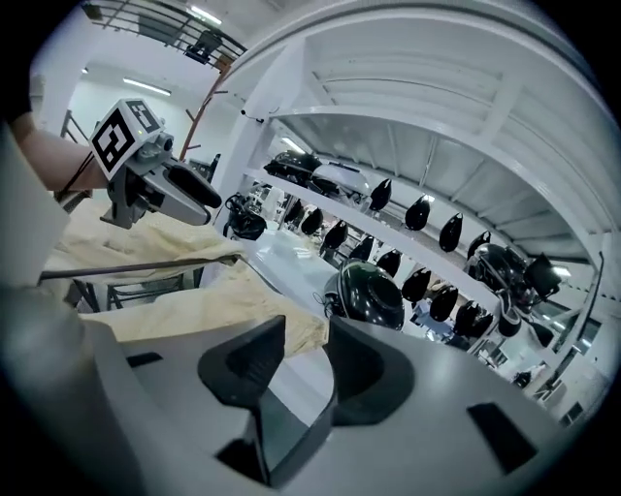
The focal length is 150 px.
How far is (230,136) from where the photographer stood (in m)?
0.866

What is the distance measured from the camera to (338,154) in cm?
111.3

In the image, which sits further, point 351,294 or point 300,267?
point 300,267

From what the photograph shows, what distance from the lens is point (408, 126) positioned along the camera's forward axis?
0.389 m

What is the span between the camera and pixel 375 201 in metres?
0.971

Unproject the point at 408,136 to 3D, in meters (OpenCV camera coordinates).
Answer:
(0.417, -0.461, 0.471)

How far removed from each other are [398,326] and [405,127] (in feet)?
2.485

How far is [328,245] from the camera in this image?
3.895ft

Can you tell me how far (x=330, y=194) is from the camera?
658mm

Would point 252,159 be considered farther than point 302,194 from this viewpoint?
Yes

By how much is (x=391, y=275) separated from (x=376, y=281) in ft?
1.607

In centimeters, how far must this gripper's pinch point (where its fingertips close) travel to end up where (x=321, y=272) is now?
87.8

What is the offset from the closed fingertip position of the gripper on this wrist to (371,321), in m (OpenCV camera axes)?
(0.225, 0.221, 0.360)

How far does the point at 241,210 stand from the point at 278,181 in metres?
0.300

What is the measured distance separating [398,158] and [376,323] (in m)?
0.854

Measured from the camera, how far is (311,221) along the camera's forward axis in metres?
1.311

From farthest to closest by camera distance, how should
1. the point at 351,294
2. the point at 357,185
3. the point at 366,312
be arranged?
the point at 357,185 → the point at 351,294 → the point at 366,312

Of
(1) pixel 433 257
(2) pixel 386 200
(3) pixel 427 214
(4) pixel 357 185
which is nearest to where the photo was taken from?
(1) pixel 433 257

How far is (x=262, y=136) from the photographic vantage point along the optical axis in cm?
85.7

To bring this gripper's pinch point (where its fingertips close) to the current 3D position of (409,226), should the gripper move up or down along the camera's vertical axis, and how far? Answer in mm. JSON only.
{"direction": "up", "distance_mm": 174}

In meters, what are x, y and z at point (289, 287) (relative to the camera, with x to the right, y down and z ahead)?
(-0.096, 0.203, 0.675)

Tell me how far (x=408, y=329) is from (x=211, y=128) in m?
5.499

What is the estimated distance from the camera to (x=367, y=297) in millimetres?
518

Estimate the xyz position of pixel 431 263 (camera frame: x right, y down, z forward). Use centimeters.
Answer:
(36.1, 5.9, 36.3)

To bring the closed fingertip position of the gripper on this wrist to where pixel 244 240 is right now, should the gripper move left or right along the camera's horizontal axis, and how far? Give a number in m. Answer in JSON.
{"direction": "left", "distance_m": 0.426}

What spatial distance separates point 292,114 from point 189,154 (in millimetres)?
4216

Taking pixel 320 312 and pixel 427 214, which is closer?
pixel 320 312
